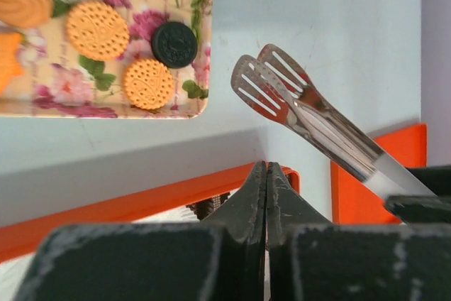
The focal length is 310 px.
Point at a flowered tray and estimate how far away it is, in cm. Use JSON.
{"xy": [67, 87], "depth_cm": 25.7}
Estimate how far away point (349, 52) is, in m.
0.50
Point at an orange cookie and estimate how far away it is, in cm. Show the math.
Pixel: (96, 25)
Edges: (77, 50), (116, 11)
Apparent size = √((116 − 77)² + (50 − 11)²) = 55 px
Physical size ≈ 4.7 cm
Depth = focal length × physical size / apparent size = 310 × 4.7 / 55 = 26.5 cm
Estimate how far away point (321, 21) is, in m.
0.45
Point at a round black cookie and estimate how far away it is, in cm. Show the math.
Pixel: (174, 37)
Edges: (159, 60), (190, 29)
Apparent size = √((190 − 159)² + (60 − 29)²) = 44 px
Physical size ≈ 4.5 cm
Depth = focal length × physical size / apparent size = 310 × 4.5 / 44 = 31.7 cm
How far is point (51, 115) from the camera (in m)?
0.24
